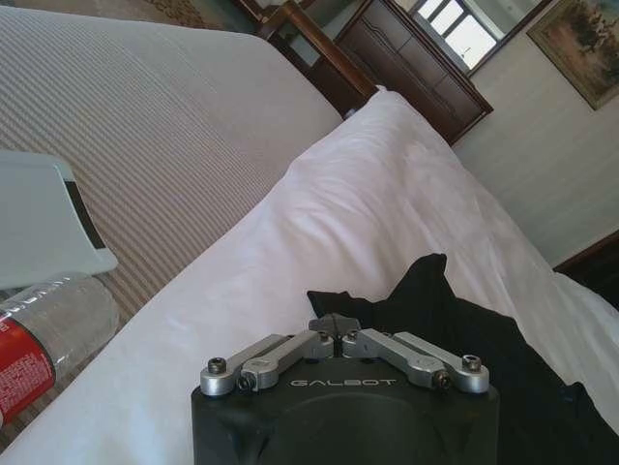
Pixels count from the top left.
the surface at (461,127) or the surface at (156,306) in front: the surface at (156,306)
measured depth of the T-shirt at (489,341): 40 centimeters
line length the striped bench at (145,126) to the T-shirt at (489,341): 51 centimeters
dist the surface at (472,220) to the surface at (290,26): 104 centimeters
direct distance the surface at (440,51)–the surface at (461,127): 54 centimeters
